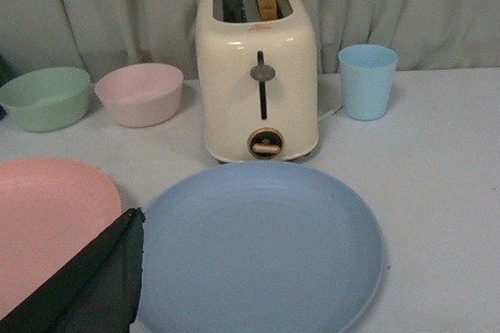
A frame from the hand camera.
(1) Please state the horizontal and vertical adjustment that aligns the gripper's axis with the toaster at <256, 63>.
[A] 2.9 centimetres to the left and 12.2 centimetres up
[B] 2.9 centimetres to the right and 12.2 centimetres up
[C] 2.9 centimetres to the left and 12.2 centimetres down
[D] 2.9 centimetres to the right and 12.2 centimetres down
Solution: C
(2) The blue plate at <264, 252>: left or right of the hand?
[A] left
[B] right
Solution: A
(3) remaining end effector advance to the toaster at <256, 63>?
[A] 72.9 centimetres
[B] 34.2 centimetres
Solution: B
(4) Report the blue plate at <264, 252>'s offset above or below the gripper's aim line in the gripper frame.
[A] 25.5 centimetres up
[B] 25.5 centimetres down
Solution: B
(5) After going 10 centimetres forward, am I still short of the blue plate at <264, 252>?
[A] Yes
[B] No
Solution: A
